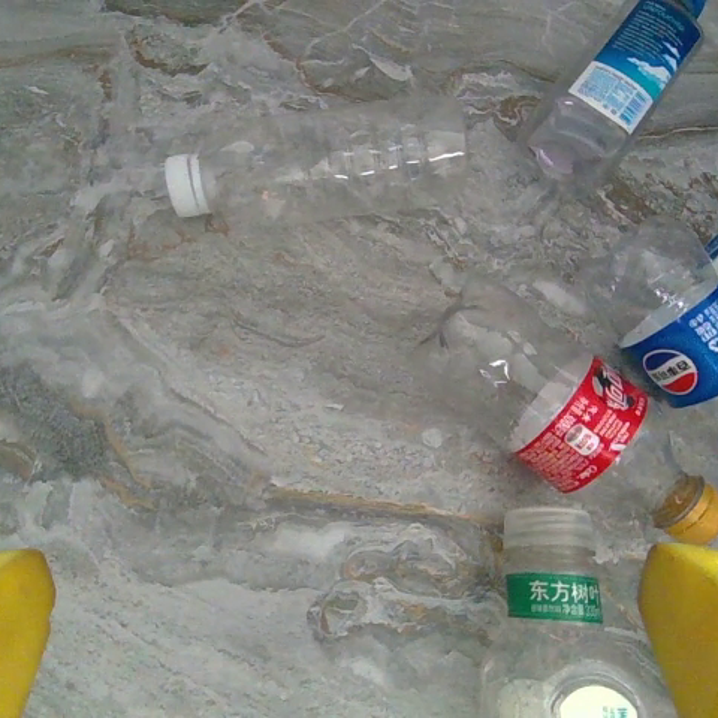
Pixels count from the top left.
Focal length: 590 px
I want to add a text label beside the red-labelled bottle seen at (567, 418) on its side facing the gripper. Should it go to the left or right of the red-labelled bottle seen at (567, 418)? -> left
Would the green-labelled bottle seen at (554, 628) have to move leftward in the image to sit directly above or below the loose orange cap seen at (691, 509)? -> no
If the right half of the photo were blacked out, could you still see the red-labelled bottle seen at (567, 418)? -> no
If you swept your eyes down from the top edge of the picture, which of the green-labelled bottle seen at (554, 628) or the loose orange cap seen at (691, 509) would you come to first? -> the loose orange cap
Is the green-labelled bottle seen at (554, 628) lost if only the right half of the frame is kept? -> no
